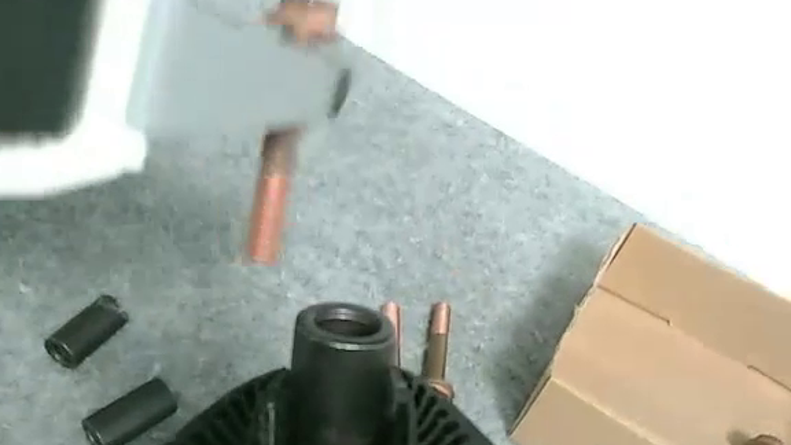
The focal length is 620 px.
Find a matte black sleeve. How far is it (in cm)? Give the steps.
Pixel: (334, 350)
Opposite edges: (286, 403), (389, 410)
Apparent span = sqrt((389 - 286)**2 + (410 - 403)**2) = 103 px
Actual span ~ 2.0 cm
Depth = focal length * actual span / apparent span = 620 * 2.0 / 103 = 12.0 cm
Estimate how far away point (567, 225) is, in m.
0.442
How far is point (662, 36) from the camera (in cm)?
42.0
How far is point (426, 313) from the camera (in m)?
0.350
